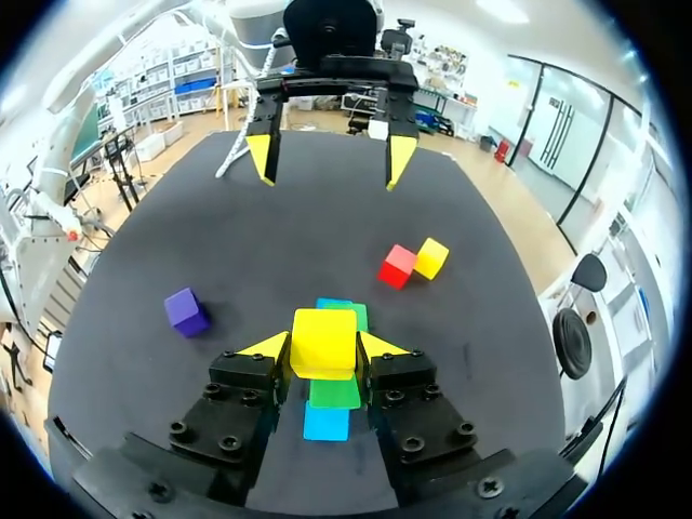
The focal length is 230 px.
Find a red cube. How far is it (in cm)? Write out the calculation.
Pixel: (397, 267)
Edge pixels: (389, 283), (407, 250)
Size in pixels = √((407 - 389)² + (283 - 250)²) = 38 px
Actual size ≈ 4.0 cm
Distance = focal length × actual size / size in pixels = 230 × 4.0 / 38 = 24.2 cm
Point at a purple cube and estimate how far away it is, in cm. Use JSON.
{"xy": [188, 319], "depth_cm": 16.1}
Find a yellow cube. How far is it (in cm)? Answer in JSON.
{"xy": [322, 335], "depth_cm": 9.7}
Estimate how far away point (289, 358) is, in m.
0.091
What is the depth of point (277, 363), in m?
0.077
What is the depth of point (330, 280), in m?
0.239
